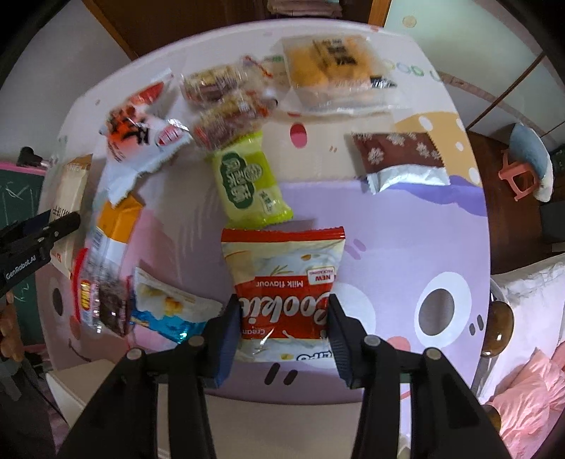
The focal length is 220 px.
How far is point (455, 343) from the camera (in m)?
0.134
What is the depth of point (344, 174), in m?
0.154
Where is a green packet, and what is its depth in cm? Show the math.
Position in the image: (247, 184)
Edge pixels: (220, 196), (273, 175)
Apparent size = sqrt((273 - 220)^2 + (196 - 175)^2) = 57 px
True size ≈ 3.9 cm
Distance = focal length * true size / apparent size = 220 * 3.9 / 57 = 15.1 cm
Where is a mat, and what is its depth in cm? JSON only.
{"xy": [396, 226], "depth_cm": 14.8}
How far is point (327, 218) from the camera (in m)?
0.152
